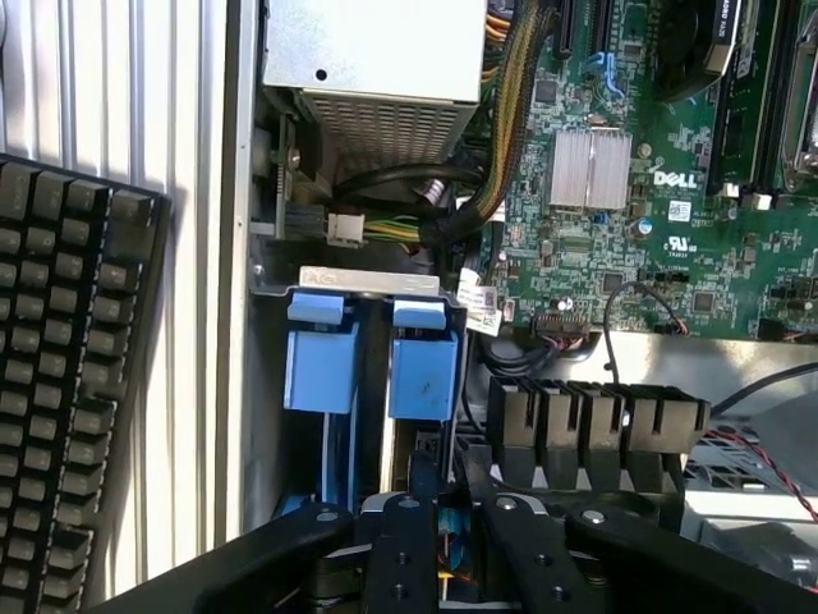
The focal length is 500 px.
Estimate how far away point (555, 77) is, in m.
0.287
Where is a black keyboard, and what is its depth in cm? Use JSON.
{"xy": [81, 237], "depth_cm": 27.6}
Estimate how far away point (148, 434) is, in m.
0.332
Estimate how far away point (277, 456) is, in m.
0.222
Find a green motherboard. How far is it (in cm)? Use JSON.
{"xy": [731, 259], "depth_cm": 30.4}
